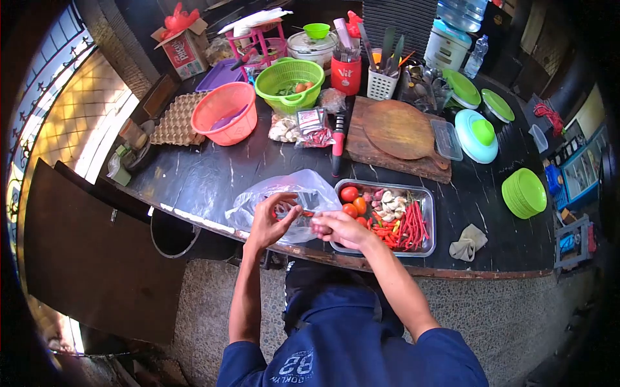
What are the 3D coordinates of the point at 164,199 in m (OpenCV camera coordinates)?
(-0.585, 0.029, 0.628)

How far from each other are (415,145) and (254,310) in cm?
64.7

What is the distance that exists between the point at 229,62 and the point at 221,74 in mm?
98

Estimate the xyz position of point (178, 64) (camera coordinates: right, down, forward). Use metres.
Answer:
(-0.848, -0.816, 0.844)

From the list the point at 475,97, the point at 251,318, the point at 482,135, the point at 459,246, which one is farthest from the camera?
the point at 475,97

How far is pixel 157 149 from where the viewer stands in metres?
0.74

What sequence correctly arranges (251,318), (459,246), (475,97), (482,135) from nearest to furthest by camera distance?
(251,318), (459,246), (482,135), (475,97)

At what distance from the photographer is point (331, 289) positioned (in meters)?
0.52

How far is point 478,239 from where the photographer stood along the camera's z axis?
0.46 meters

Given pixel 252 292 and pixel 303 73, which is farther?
pixel 303 73

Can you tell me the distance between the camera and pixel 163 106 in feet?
2.96

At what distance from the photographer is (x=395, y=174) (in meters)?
0.59

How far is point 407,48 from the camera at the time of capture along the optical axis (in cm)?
52.6

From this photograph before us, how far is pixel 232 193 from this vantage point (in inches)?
23.87

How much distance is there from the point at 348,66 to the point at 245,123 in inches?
16.75

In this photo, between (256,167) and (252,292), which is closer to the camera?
(252,292)

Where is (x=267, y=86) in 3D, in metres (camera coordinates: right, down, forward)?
(-0.181, -0.432, 0.711)

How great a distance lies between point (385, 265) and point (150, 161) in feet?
3.44

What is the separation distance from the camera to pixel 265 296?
123.0 cm

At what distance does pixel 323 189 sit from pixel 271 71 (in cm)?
56.1

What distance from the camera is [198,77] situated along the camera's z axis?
41.02 inches

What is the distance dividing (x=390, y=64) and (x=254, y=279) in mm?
757

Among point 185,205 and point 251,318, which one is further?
point 185,205
